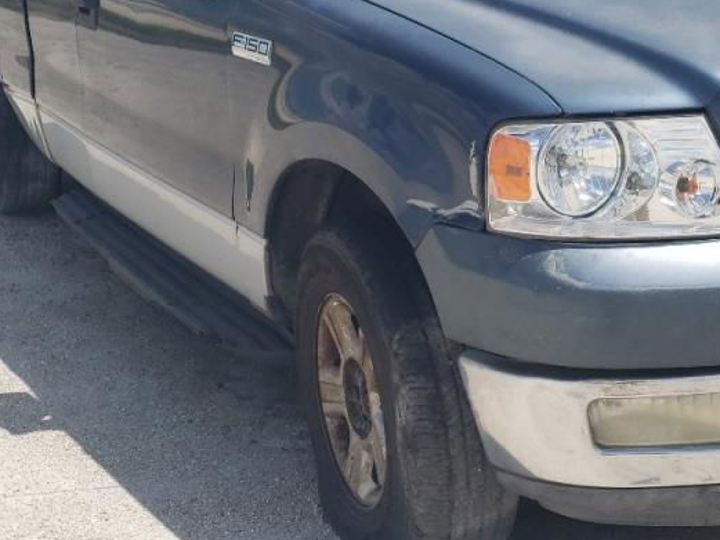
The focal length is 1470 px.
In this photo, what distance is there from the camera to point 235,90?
3.88 metres

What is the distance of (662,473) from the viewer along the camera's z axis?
2.87 m

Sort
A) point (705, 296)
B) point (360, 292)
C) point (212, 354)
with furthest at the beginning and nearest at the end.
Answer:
point (212, 354), point (360, 292), point (705, 296)

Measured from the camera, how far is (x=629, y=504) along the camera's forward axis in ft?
9.57

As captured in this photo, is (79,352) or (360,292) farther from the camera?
(79,352)

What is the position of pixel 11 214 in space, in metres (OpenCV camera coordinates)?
(-1.60, -0.26, 6.96)

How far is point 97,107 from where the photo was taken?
5020mm

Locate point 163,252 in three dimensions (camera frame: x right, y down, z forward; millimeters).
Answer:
(-637, -62, 4895)

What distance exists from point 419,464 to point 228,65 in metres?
1.29

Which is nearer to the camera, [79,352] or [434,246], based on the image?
[434,246]

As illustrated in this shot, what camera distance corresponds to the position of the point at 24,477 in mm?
4173

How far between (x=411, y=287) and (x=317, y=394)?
1.98 feet

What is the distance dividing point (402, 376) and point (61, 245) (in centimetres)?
372

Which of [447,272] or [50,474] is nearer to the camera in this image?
[447,272]

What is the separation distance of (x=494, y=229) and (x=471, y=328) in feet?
0.69

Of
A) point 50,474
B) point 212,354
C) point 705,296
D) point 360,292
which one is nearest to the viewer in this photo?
point 705,296

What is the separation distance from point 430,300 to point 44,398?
1.97 meters

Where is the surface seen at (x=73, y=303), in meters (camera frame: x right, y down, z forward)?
(-1.09, 0.12, 5.77)

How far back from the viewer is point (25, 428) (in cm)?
452

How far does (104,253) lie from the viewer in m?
5.01

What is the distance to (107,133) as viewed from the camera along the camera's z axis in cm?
496

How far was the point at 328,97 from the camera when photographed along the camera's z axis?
338 centimetres

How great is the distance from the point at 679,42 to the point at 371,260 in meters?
0.83
